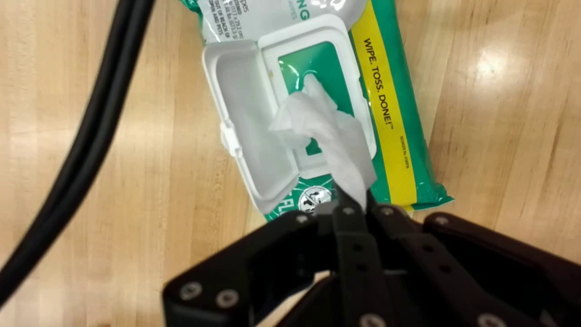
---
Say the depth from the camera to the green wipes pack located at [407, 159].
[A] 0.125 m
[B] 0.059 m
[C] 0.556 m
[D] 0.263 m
[D] 0.263 m
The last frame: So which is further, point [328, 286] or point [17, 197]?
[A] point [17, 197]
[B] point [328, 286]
[A] point [17, 197]
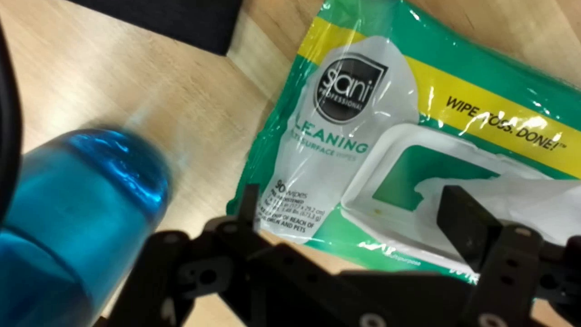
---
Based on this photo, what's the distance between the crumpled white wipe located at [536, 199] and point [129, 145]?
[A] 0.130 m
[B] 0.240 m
[B] 0.240 m
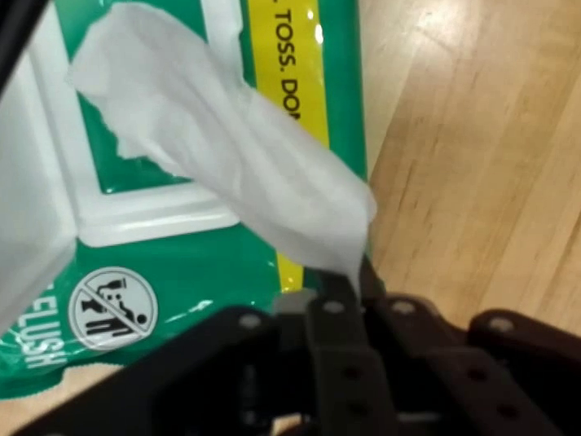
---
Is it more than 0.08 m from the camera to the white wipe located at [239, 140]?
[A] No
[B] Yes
[B] Yes
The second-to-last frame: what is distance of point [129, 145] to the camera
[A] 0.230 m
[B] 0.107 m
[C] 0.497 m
[A] 0.230 m
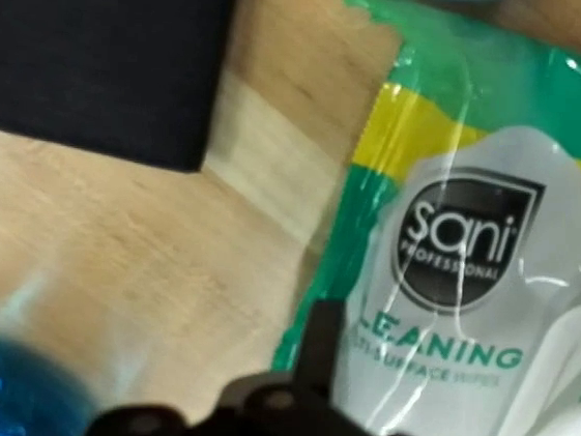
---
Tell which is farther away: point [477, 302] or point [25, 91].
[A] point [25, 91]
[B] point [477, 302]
[A] point [25, 91]
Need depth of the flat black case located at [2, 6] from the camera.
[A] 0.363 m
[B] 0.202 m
[B] 0.202 m
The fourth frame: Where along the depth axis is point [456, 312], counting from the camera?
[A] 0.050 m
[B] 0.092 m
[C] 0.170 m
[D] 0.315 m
[C] 0.170 m
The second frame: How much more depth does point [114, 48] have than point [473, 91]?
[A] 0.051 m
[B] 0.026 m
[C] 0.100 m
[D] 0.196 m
[A] 0.051 m
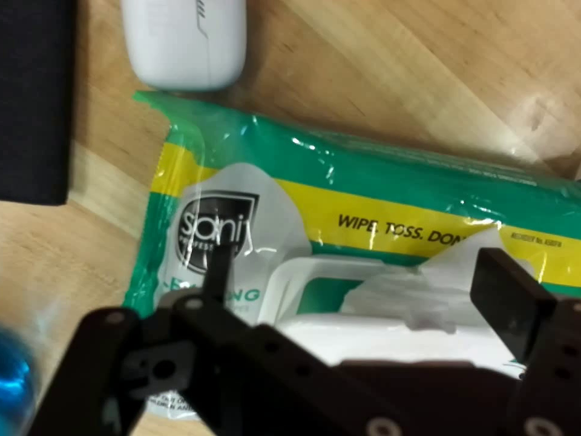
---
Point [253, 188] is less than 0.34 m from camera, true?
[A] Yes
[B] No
[A] Yes
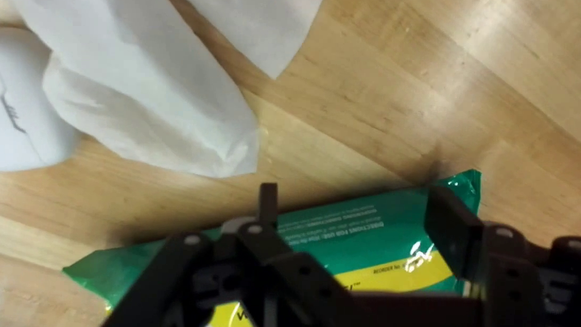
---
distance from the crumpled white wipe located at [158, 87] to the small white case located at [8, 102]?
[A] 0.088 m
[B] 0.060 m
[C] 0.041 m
[B] 0.060 m
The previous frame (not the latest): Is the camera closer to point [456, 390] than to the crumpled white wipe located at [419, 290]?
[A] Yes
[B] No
[A] Yes
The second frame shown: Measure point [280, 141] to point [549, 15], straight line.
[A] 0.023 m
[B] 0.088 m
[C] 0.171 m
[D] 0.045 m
[C] 0.171 m
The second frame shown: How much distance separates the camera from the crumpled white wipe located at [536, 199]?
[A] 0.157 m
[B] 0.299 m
[A] 0.157 m
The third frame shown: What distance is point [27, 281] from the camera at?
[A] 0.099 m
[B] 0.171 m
[B] 0.171 m
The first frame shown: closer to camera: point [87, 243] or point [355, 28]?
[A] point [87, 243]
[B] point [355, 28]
[B] point [355, 28]
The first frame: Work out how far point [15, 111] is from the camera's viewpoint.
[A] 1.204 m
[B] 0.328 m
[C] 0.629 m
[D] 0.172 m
[B] 0.328 m
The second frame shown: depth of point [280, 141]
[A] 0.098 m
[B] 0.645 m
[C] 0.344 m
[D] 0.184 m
[D] 0.184 m
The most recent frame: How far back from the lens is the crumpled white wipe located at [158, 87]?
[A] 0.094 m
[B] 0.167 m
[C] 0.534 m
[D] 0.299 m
[B] 0.167 m
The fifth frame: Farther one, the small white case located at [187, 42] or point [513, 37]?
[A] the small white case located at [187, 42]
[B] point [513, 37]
[B] point [513, 37]
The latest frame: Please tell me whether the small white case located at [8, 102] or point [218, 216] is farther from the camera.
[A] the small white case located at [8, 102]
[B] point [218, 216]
[B] point [218, 216]
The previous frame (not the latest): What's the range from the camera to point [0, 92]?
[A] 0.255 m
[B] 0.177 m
[B] 0.177 m
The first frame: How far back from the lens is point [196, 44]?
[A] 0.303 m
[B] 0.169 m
[A] 0.303 m
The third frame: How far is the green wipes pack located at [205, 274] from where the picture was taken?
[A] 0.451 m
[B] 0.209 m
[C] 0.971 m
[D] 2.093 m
[B] 0.209 m
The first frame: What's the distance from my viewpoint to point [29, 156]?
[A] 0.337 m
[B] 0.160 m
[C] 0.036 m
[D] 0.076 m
[A] 0.337 m
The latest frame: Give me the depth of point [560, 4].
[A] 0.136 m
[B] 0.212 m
[B] 0.212 m
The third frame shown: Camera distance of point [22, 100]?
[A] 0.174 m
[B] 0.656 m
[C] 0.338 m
[A] 0.174 m
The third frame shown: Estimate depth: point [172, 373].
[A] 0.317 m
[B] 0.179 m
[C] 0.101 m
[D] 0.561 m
[C] 0.101 m
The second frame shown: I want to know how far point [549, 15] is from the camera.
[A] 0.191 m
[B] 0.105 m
[A] 0.191 m
